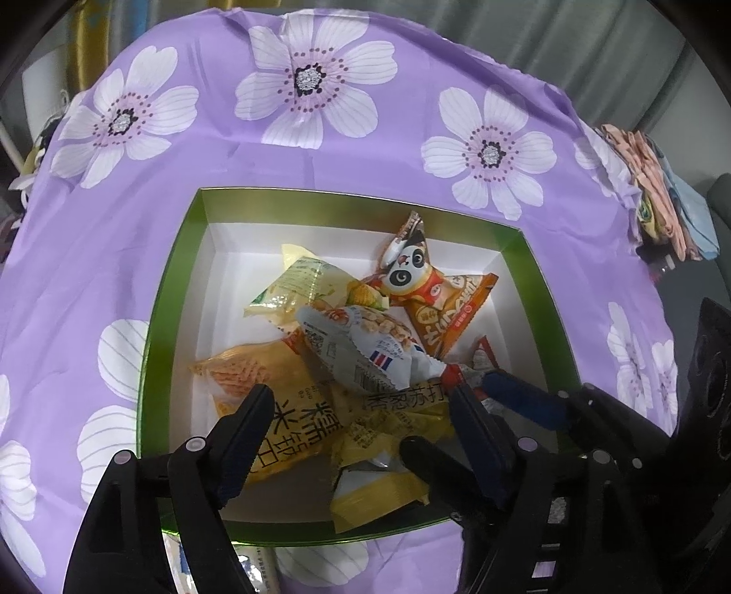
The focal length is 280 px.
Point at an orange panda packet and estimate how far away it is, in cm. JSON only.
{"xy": [440, 304], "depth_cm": 19.5}
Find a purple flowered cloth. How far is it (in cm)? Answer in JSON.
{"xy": [336, 102], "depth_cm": 30.6}
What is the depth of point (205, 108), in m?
0.275
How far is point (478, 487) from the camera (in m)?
0.078
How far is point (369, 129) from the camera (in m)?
0.343
